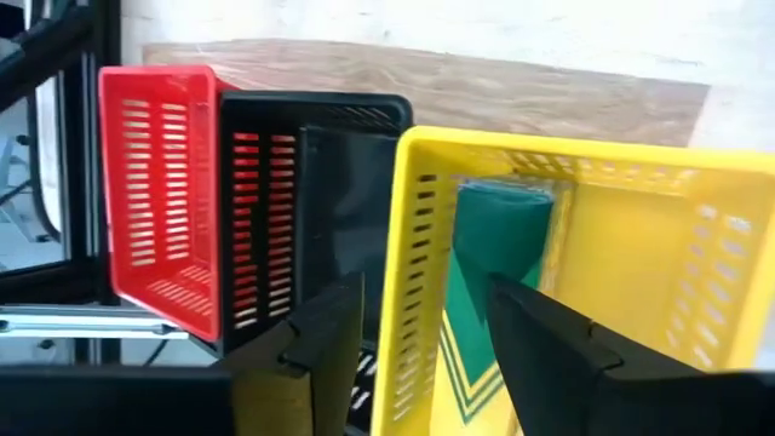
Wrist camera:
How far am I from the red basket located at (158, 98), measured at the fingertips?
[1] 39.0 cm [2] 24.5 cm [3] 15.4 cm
[2]
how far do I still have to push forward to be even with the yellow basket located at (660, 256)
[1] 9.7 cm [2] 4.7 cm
[2]
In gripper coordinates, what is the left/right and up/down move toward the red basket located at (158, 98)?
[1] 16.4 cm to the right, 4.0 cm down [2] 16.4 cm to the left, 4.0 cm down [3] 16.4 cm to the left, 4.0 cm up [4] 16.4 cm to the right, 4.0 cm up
[3]
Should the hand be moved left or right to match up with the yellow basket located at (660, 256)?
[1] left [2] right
[2]
